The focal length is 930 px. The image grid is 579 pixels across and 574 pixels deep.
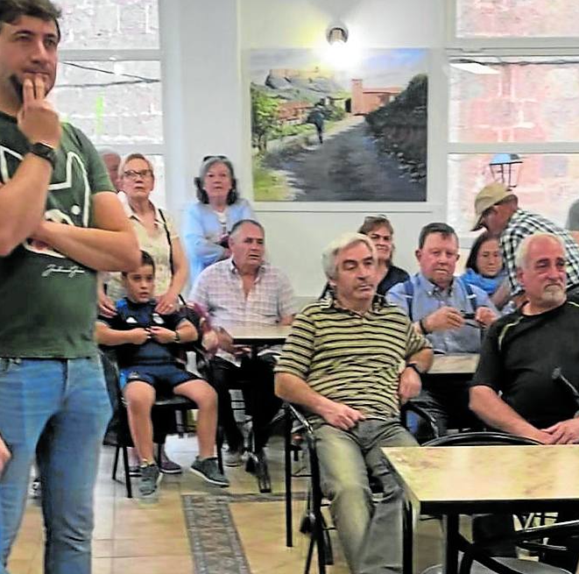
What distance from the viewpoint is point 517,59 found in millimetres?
6302

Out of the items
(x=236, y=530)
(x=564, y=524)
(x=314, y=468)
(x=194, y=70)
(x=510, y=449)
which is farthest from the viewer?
(x=194, y=70)

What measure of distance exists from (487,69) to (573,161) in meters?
0.88

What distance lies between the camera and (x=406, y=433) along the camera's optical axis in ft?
10.4

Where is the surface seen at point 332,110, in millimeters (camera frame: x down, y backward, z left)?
(-1176, -6188, -287)

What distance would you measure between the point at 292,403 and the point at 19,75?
1.73 m

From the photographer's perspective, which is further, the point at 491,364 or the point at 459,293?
the point at 459,293

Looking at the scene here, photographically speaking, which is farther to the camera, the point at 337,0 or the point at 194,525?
the point at 337,0

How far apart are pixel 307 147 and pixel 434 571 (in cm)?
424

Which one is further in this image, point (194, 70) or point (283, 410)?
point (194, 70)

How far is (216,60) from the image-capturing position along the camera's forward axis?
602 cm

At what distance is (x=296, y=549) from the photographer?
344 cm

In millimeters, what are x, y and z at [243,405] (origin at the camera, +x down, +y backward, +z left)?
(614, -4839, 237)

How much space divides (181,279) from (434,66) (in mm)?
2549

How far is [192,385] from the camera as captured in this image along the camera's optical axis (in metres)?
4.23

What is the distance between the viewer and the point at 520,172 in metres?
6.44

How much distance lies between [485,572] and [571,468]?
33cm

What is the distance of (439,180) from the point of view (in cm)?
629

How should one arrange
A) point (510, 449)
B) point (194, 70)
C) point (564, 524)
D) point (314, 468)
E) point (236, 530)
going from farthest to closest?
point (194, 70) > point (236, 530) > point (314, 468) > point (510, 449) > point (564, 524)

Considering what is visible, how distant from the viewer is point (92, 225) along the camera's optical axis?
196 cm

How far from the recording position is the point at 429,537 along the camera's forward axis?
137 inches

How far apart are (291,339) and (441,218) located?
328cm

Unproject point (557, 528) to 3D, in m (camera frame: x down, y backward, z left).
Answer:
(0.48, -1.87, -0.54)
